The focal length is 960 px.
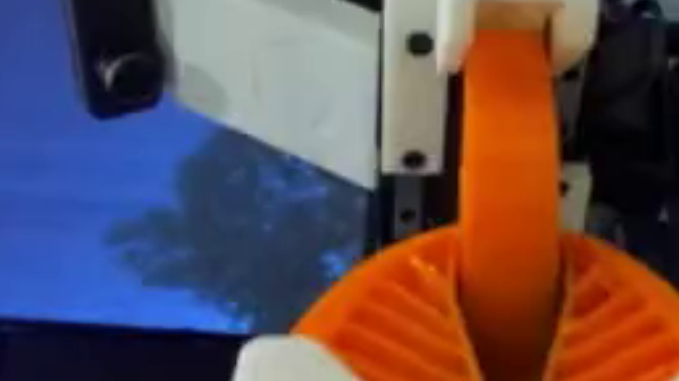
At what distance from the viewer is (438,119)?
11.03 inches

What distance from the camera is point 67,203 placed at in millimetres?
2703

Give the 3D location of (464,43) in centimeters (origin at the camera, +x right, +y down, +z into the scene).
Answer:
(2.8, -3.2, 20.9)

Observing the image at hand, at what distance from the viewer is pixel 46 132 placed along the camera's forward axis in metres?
2.785

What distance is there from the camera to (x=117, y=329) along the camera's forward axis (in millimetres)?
1768

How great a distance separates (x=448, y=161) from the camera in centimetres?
28.7

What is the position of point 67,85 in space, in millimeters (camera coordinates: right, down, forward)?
(-744, -294, 2838)

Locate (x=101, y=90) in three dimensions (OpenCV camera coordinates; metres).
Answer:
(-0.082, -0.035, 0.357)

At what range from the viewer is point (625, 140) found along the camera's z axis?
372 mm

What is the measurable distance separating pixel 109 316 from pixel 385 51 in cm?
241.2

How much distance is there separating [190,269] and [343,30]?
237.2 centimetres

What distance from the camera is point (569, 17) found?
0.667 feet

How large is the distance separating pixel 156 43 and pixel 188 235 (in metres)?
2.343

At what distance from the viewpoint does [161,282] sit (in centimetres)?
261.7

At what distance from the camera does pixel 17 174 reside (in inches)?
107.84
